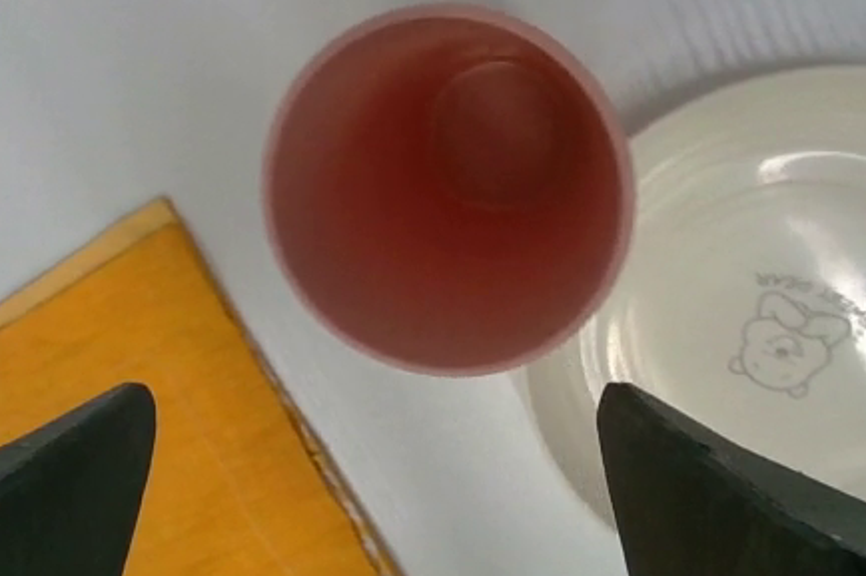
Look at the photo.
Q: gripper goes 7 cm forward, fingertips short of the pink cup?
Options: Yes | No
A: Yes
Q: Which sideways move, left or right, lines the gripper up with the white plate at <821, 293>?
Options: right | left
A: right
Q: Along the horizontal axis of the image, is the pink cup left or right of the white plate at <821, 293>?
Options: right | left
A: left
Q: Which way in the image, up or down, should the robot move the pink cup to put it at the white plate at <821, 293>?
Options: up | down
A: down
